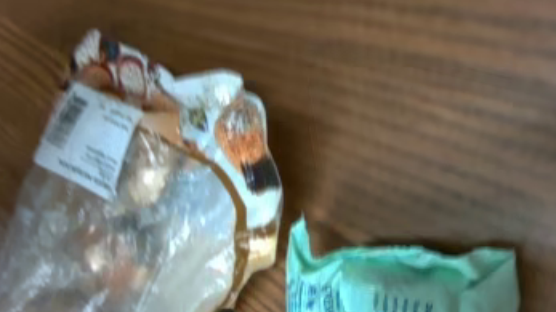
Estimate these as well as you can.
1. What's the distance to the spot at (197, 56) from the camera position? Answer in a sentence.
The distance between the lens and the spot at (197, 56) is 9.3 inches.
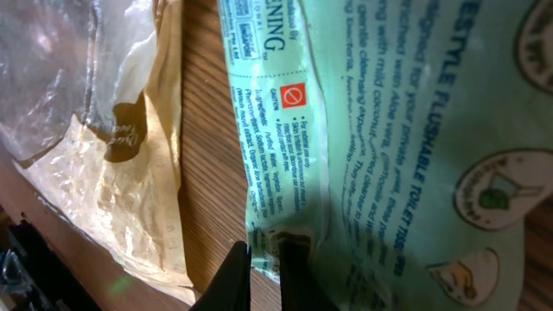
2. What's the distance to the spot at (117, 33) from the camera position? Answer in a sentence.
The distance between the lens and the spot at (117, 33) is 3.8 inches.
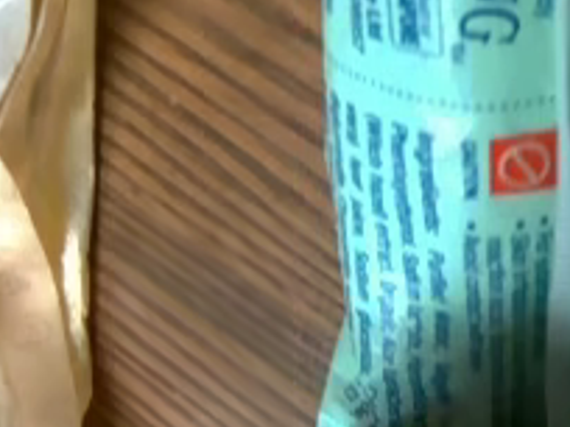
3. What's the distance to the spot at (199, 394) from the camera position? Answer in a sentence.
The distance between the lens and the spot at (199, 394) is 5.4 inches.
